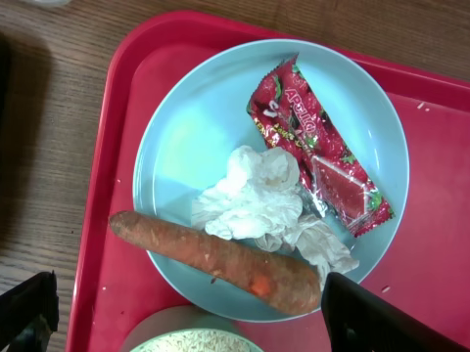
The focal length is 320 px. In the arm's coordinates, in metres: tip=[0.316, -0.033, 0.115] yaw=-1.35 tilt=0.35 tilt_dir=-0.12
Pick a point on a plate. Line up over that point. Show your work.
Plate: at (202, 125)
Spot straight below the gripper: (169, 204)
Offset right in the picture ~ 0.022 m
Offset up in the picture ~ 0.052 m
Picture right, in the arm's axes = (cos(yaw), sin(yaw)) = (cos(-1.35), sin(-1.35)) = (0.219, -0.976)
Picture up, in the arm's axes = (-sin(yaw), cos(yaw)) = (0.976, 0.219)
Move = offset right * picture right + offset up * picture up = 0.022 * (0.219, -0.976) + 0.052 * (0.976, 0.219) = (0.056, -0.010) m
Target = tip + move = (0.316, -0.033) + (0.056, -0.010) = (0.372, -0.043) m
Distance to move = sqrt(0.056**2 + (-0.010)**2) = 0.057 m
Lined up before the move (within 0.02 m)? 0.057 >= 0.02, so no
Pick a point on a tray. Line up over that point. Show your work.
Tray: at (443, 262)
Spot straight below the gripper: (169, 204)
Offset right in the picture ~ 0.221 m
Offset up in the picture ~ -0.053 m
Picture right, in the arm's axes = (cos(yaw), sin(yaw)) = (cos(-1.35), sin(-1.35)) = (0.219, -0.976)
Picture up, in the arm's axes = (-sin(yaw), cos(yaw)) = (0.976, 0.219)
Move = offset right * picture right + offset up * picture up = 0.221 * (0.219, -0.976) + (-0.053) * (0.976, 0.219) = (-0.003, -0.227) m
Target = tip + move = (0.316, -0.033) + (-0.003, -0.227) = (0.313, -0.260) m
Distance to move = sqrt((-0.003)**2 + (-0.227)**2) = 0.227 m
Lined up before the move (within 0.02 m)? 0.227 >= 0.02, so no
